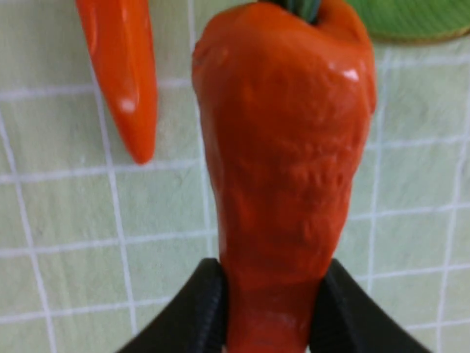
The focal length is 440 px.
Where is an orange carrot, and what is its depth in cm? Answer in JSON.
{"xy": [114, 18], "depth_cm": 18.0}
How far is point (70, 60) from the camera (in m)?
0.213
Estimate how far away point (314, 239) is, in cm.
9.5
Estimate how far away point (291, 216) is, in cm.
9.1
